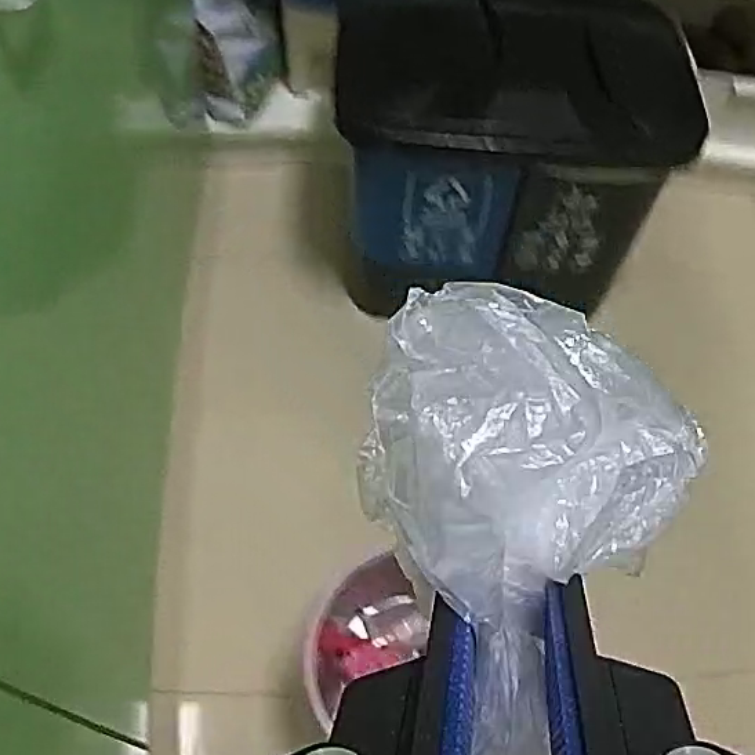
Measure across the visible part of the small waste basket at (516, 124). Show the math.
Real size ≈ 37.3 cm
Edges: (352, 146), (702, 144)
Size in the image = √((702 − 352)² + (146 − 144)²) = 350 px
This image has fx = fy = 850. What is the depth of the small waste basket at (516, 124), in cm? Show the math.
Depth = focal length × real size / size in the image = 850 × 37.3 / 350 = 90.6 cm
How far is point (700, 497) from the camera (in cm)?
110.0
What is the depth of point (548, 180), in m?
0.905
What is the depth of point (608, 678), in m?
0.094
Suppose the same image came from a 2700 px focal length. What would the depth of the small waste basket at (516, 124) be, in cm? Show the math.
Depth = focal length × real size / size in the image = 2700 × 37.3 / 350 = 287.7 cm
